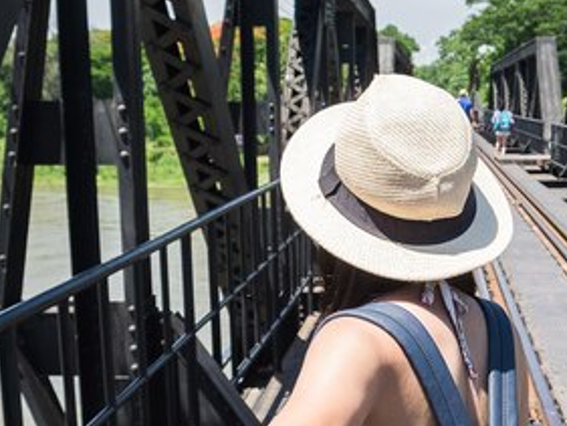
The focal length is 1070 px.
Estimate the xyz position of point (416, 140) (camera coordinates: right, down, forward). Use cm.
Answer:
(22, -12, 176)

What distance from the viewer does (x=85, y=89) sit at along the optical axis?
4.14 meters

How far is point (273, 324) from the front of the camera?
271 inches

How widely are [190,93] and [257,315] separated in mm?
1379

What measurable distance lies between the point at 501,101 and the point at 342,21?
31.4 meters

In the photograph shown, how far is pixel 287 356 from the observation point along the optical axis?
7527 mm

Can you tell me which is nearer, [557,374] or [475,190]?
[475,190]

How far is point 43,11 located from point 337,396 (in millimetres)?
3205

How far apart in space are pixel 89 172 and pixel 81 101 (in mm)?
264

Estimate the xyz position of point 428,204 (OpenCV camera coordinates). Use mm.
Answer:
(242, -14, 1784)

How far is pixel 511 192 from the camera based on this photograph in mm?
18248

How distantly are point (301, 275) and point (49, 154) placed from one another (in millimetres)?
4927

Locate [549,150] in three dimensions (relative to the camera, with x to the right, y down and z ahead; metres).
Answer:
(6.37, -1.51, 25.32)

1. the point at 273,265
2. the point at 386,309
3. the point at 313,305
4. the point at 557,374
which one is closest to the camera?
the point at 386,309

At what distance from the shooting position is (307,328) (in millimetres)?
8490

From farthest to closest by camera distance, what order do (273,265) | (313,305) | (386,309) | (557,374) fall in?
(313,305)
(273,265)
(557,374)
(386,309)

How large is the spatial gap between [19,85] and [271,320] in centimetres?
297

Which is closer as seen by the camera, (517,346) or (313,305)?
(517,346)

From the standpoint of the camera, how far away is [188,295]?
4.54 m

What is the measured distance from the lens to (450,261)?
1803 millimetres

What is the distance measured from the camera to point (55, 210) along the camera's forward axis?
40.7 meters

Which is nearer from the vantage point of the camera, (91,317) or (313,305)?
(91,317)

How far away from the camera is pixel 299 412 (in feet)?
5.13
